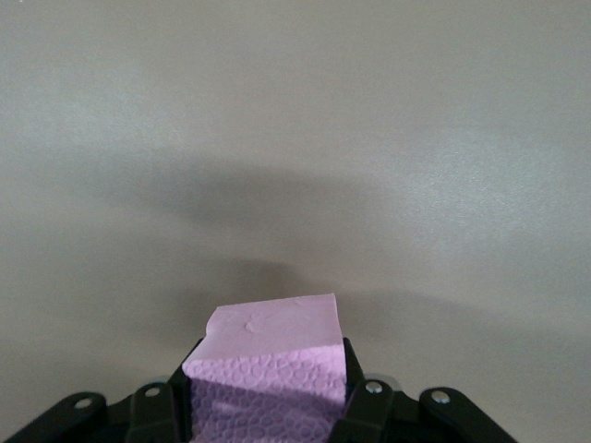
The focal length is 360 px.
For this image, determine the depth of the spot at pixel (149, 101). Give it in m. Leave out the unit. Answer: 0.250
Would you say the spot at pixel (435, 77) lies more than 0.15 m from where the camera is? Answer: Yes.
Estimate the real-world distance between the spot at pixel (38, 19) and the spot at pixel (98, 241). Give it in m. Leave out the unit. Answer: 0.166
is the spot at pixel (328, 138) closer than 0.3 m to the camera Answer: Yes.
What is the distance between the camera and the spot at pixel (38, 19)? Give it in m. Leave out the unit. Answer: 0.258
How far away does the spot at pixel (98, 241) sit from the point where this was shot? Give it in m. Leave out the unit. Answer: 0.265
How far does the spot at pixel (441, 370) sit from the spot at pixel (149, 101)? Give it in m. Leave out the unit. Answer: 0.273
